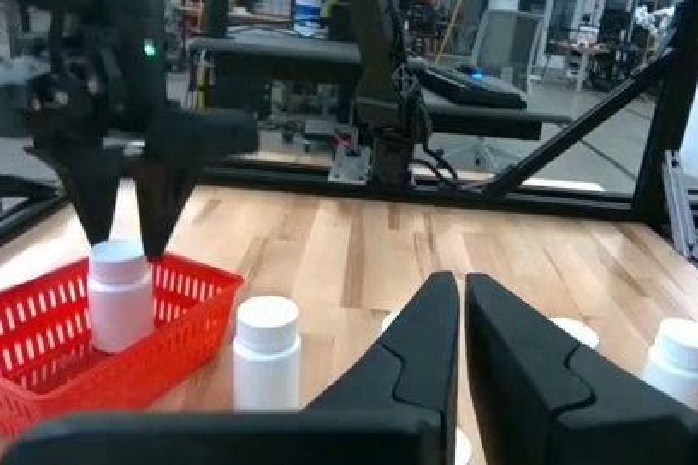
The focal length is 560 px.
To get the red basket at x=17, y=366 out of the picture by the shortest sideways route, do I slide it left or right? left
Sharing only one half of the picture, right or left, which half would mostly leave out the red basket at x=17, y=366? right
